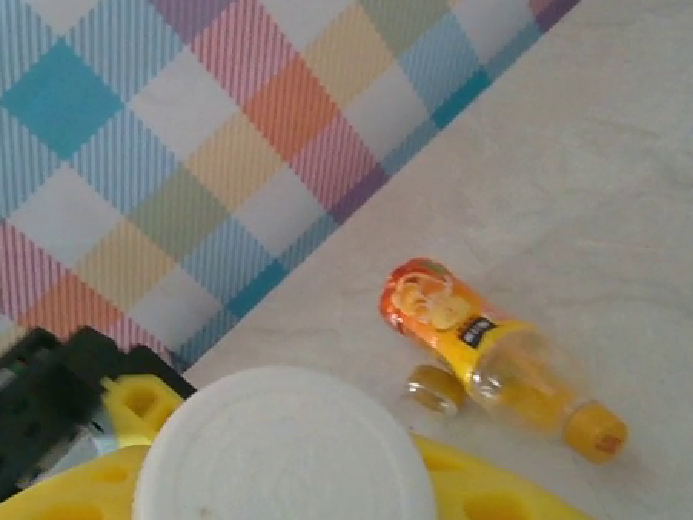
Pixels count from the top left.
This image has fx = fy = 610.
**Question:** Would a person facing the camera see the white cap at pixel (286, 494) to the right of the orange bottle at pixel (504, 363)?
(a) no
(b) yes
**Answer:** (b)

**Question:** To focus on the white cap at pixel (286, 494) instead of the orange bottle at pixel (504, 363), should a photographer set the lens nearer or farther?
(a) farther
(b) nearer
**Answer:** (b)

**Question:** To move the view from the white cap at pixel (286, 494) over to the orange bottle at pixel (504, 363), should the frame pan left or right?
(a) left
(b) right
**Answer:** (b)

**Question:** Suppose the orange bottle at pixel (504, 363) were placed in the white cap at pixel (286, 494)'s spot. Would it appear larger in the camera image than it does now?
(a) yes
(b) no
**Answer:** (a)

